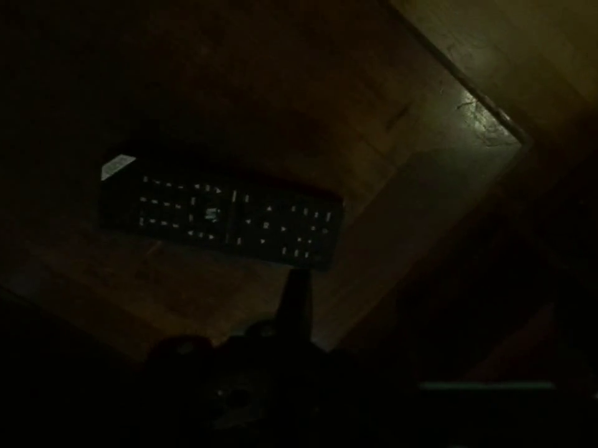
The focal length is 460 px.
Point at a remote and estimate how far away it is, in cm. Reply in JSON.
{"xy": [224, 204], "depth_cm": 30.7}
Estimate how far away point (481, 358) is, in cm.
85.5
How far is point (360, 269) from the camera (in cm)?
36.0
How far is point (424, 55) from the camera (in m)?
0.305
